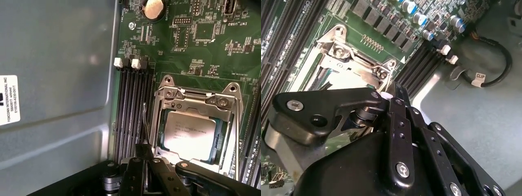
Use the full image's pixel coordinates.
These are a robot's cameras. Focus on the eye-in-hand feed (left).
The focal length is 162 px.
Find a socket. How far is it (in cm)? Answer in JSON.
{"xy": [195, 122], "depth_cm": 14.3}
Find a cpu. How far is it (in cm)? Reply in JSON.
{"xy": [190, 137], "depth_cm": 14.6}
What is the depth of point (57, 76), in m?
0.124
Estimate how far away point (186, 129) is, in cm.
14.7
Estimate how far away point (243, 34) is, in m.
0.126
